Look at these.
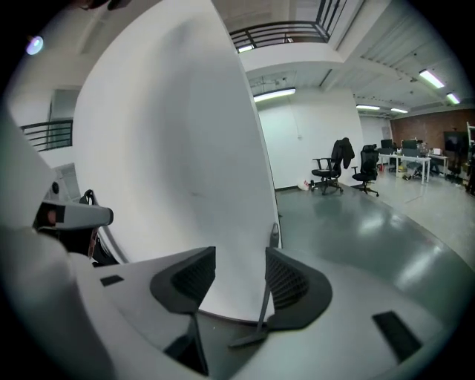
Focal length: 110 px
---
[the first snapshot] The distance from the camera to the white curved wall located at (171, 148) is 0.25 m.
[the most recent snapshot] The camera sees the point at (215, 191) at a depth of 0.25 m.
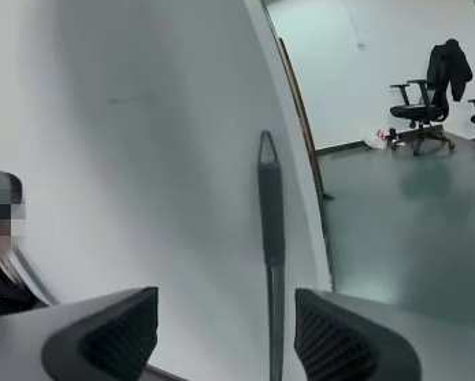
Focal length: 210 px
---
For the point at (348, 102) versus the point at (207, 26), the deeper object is the point at (348, 102).
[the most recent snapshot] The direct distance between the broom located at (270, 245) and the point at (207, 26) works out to 0.20 m.
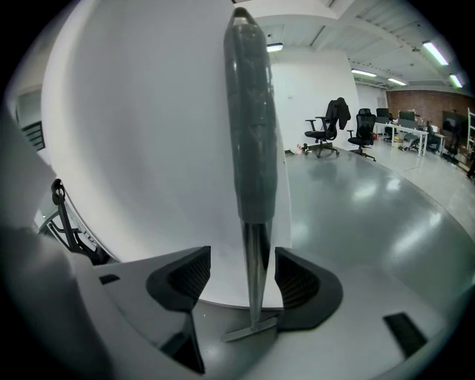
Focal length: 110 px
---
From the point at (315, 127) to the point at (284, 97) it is 1.02 m.
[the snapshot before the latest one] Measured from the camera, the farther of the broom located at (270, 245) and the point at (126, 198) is the point at (126, 198).
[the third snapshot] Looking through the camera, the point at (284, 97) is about 1.98 m away.
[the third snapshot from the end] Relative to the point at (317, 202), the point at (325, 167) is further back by 0.51 m.
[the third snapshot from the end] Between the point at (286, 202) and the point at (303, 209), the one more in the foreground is the point at (303, 209).
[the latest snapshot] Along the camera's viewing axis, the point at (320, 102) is 1.82 m out.
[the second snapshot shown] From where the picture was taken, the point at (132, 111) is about 0.20 m away.
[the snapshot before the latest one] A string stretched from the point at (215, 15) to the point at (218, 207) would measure 0.19 m.
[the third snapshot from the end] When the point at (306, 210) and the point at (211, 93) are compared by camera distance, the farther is the point at (306, 210).
